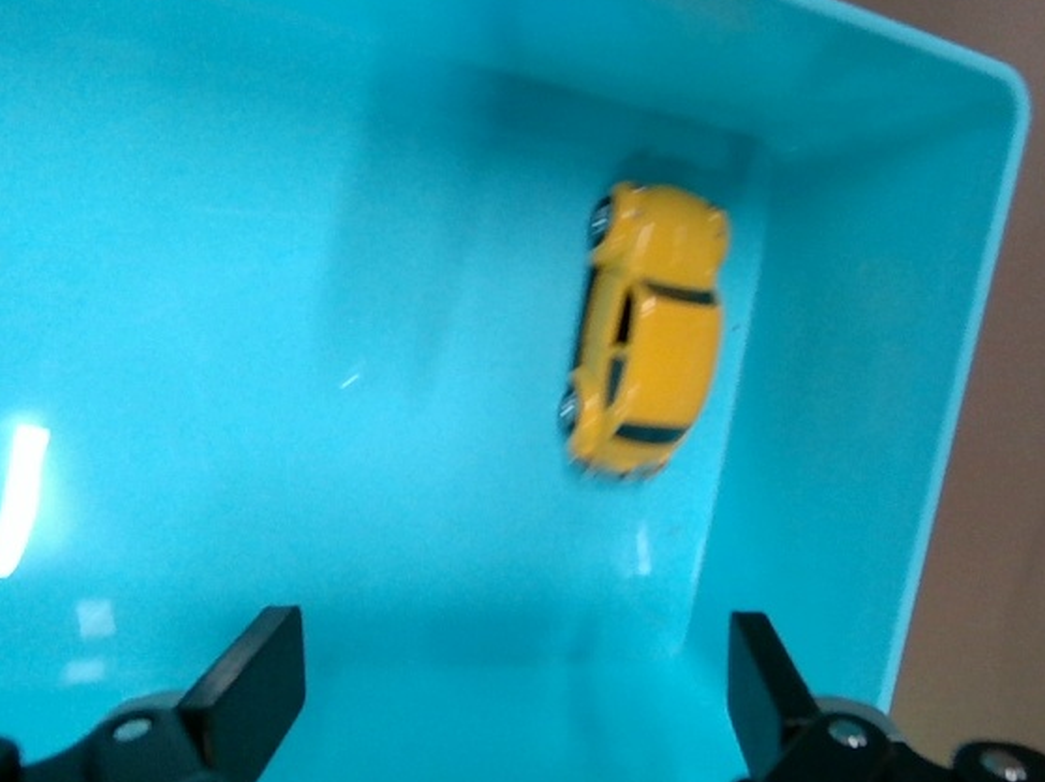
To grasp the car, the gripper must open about 2.0 inches.
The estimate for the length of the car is 4.2 inches.
